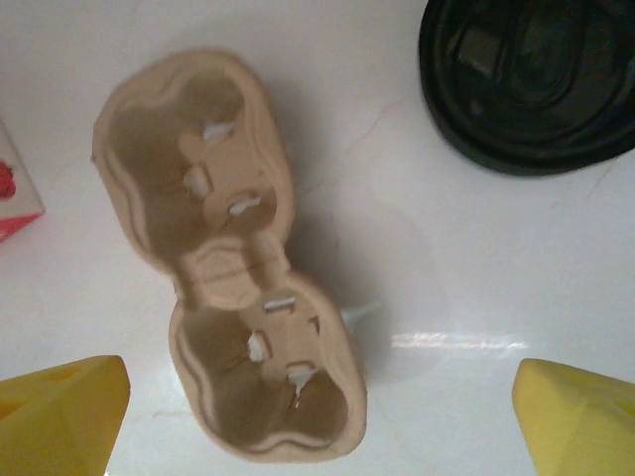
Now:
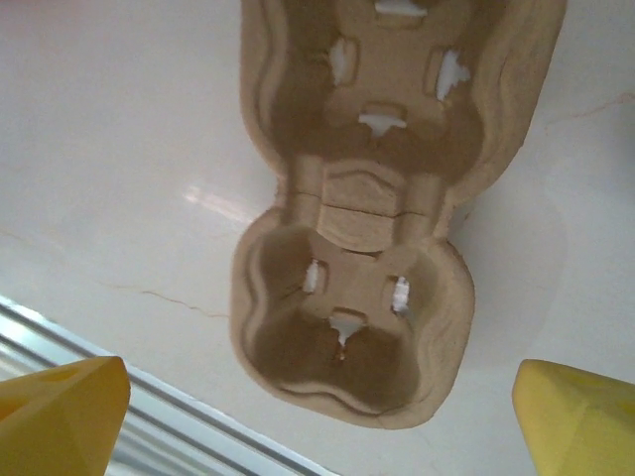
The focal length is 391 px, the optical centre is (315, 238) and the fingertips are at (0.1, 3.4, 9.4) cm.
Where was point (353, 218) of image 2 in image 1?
[223, 284]
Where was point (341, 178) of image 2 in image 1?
[204, 259]
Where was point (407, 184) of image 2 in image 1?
[248, 242]
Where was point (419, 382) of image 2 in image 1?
[344, 397]
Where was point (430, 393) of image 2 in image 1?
[353, 403]
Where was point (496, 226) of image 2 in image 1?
[361, 242]
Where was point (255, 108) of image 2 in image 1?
[136, 238]
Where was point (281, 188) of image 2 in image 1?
[176, 285]
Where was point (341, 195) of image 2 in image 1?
[208, 271]
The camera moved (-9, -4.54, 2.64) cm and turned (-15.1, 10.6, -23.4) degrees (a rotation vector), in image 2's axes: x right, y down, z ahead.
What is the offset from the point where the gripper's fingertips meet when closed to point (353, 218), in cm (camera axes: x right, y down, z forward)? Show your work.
Same point in image 1: (223, 284)
Lens distortion: small
Without the rotation = (223, 284) rotated by (15.1, -10.6, 23.4) degrees = (151, 123)
Disparity in x = 151 - 353 = -202 px
Pixels from centre = 151 - 315 = -164 px
Depth = (focal length * move right - pixels from centre * move ahead) / disparity = (391 * (-9) - (-164) * 2.64) / (-202) = (-3519 - (-432.96)) / (-202) = -3086.04 / (-202) = 15.3 cm
Right of the camera = (x - centre x) * depth / focal length = (353 - 315) * 15.3 / 391 = 1.5 cm
Down from the camera = (y - centre y) * depth / focal length = (218 - 238) * 15.3 / 391 = -0.8 cm
From the fingertips = (right, down, depth) - fingertips = (1.5, -0.8, 15.3) - (0.1, 3.4, 9.4) = (1.4, -4.2, 5.9) cm
Is that point where the fingertips would close? no
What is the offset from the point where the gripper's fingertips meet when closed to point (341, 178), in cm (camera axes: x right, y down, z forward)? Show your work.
Same point in image 1: (204, 259)
Lens distortion: small
Without the rotation = (204, 259) rotated by (15.1, -10.6, 23.4) degrees = (139, 87)
Disparity in x = 139 - 341 = -202 px
Pixels from centre = 139 - 315 = -176 px
Depth = (focal length * move right - pixels from centre * move ahead) / disparity = (391 * (-9) - (-176) * 2.64) / (-202) = (-3519 - (-464.64)) / (-202) = -3054.36 / (-202) = 15.1 cm
Right of the camera = (x - centre x) * depth / focal length = (341 - 315) * 15.1 / 391 = 1.0 cm
Down from the camera = (y - centre y) * depth / focal length = (178 - 238) * 15.1 / 391 = -2.3 cm
From the fingertips = (right, down, depth) - fingertips = (1.0, -2.3, 15.1) - (0.1, 3.4, 9.4) = (0.9, -5.7, 5.7) cm
Is that point where the fingertips would close? no
